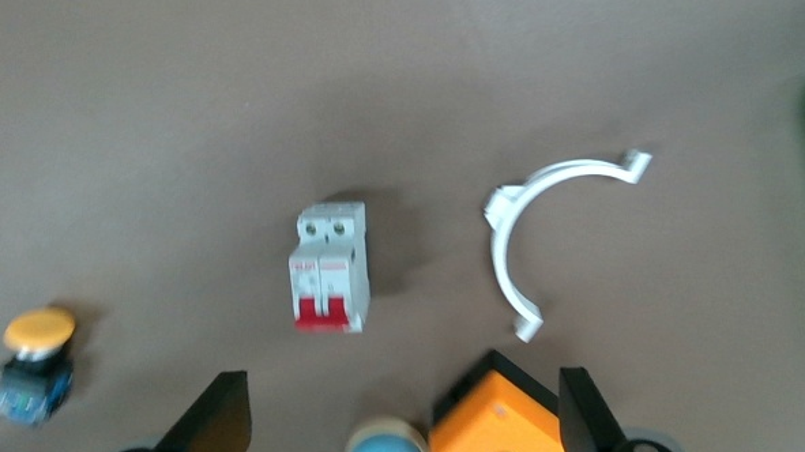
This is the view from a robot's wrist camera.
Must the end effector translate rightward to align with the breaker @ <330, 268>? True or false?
false
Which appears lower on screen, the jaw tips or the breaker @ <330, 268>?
the jaw tips
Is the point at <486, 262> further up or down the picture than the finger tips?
up
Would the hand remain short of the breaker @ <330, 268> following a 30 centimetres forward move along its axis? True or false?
false
